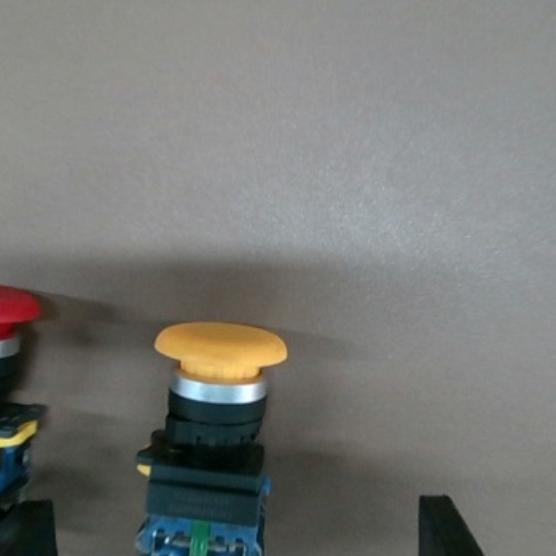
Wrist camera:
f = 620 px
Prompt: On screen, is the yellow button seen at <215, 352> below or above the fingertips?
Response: above

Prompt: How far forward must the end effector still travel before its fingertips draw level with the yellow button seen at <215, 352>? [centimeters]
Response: approx. 2.0 cm

